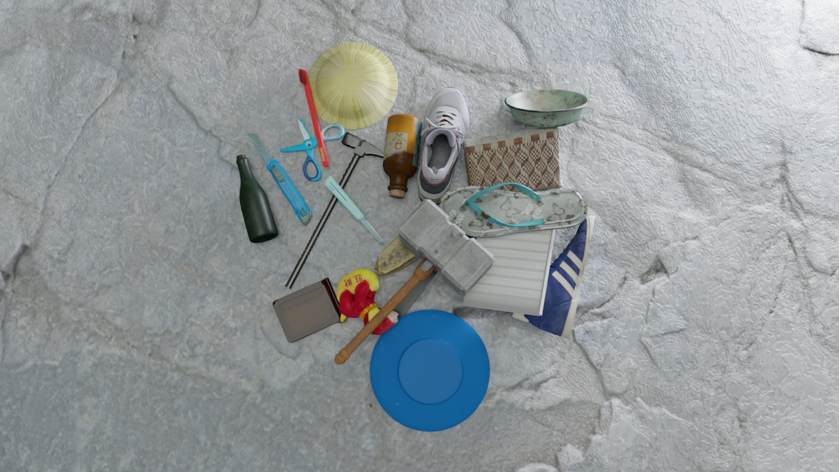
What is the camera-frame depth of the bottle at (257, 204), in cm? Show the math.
Edges: (242, 154), (265, 241)
True size parallel to the image plane ≈ 17.4 cm
Apparent size = √((265 − 242)² + (241 − 154)²) = 90 px
Focal length ≈ 600 px
Depth = focal length × true size ÷ apparent size = 600 × 17.4 ÷ 90 = 116.0 cm
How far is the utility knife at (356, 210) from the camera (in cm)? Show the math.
Edges: (326, 178), (382, 243)
True size parallel to the image plane ≈ 16.4 cm
Apparent size = √((382 − 326)² + (243 − 178)²) = 86 px
Depth = focal length × true size ÷ apparent size = 600 × 16.4 ÷ 86 = 114.4 cm
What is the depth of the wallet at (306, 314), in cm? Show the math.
Edges: (279, 323), (336, 298)
True size parallel to the image plane ≈ 11.7 cm
Apparent size = √((336 − 279)² + (323 − 298)²) = 62 px
Depth = focal length × true size ÷ apparent size = 600 × 11.7 ÷ 62 = 113.2 cm
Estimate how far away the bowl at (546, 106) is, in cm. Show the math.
Edges: (505, 104), (586, 104)
True size parallel to the image plane ≈ 15.5 cm
Apparent size = 586 − 505 = 81 px
Depth = focal length × true size ÷ apparent size = 600 × 15.5 ÷ 81 = 114.8 cm
